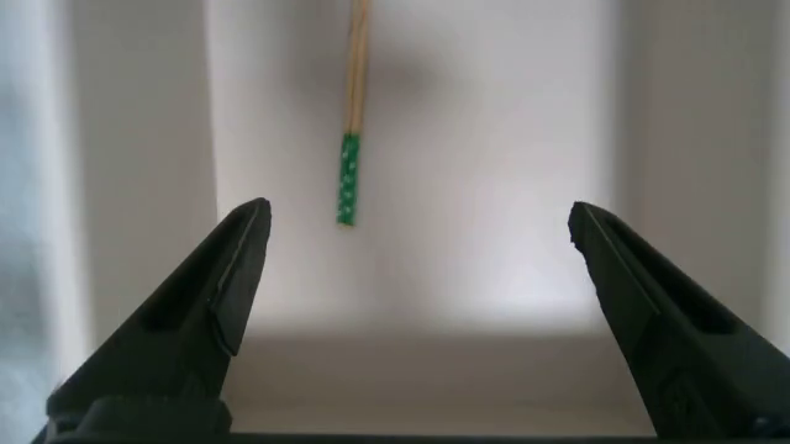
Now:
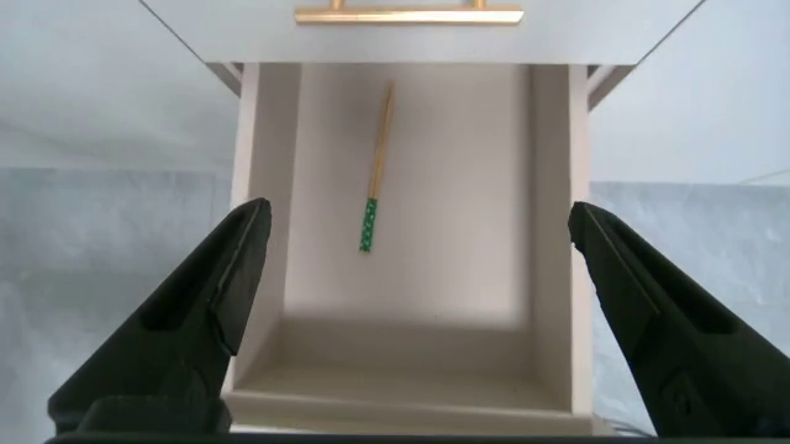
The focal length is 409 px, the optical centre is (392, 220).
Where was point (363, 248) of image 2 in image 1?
[343, 219]
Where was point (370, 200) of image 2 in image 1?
[348, 136]
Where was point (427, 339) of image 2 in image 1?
[457, 351]
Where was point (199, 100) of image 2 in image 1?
out of view
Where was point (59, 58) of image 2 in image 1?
out of view
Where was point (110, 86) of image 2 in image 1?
out of view
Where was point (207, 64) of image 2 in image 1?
out of view
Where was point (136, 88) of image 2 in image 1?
out of view
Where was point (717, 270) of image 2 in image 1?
out of view
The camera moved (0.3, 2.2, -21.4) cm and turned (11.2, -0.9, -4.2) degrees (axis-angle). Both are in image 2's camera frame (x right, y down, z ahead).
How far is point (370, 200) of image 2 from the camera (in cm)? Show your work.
Same point in image 1: (348, 136)
Lens distortion: small
Corrected for the turn = (348, 136) rotated by (-11.2, 0.9, 4.2) degrees = (359, 214)
Disparity in y = 214 - 200 = 14 px
Pixels from centre = 214 - 220 = -6 px
Depth = (focal length * move down - pixels from centre * move ahead) / disparity = (409 * 2.2 - (-6) * (-21.4)) / 14 = (899.8 - 128.4) / 14 = 771.4 / 14 = 55.1 cm
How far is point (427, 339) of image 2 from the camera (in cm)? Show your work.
Same point in image 1: (457, 351)
Lens distortion: small
Corrected for the turn = (457, 351) rotated by (-11.2, 0.9, 4.2) degrees = (456, 452)
Disparity in y = 452 - 339 = 113 px
Pixels from centre = 452 - 220 = 232 px
Depth = (focal length * move down - pixels from centre * move ahead) / disparity = (409 * 2.2 - 232 * (-21.4)) / 113 = (899.8 - (-4964.8)) / 113 = 5864.6 / 113 = 51.9 cm
